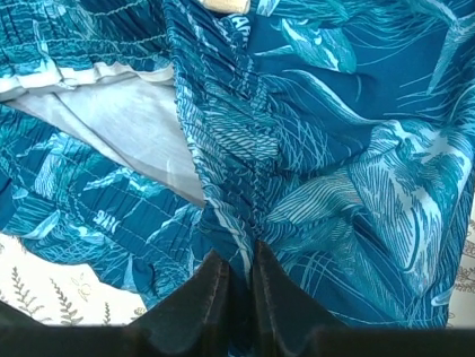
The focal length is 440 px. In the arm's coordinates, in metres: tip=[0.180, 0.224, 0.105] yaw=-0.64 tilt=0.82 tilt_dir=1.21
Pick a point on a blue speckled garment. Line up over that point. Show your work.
Blue speckled garment: pixel (334, 127)
Spot straight below the gripper: (242, 251)
Offset right in the image ≈ 0.024 m
Offset up in the image ≈ 0.045 m
Image right, in the arm's axes = (cos(yaw), sin(yaw)) = (cos(-0.64), sin(-0.64)) = (0.802, -0.597)
Image up, in the arm's axes = (-sin(yaw), cos(yaw)) = (0.597, 0.802)
Move = offset right × image right + offset up × image up = 0.024 × (0.802, -0.597) + 0.045 × (0.597, 0.802) = (0.046, 0.022) m
Goal = tip + move = (0.180, 0.224) + (0.046, 0.022) = (0.226, 0.246) m
Distance to move = √(0.046² + 0.022²) = 0.051 m
Lined up to begin with (within 0.02 m)? 0.051 ≥ 0.02, so no
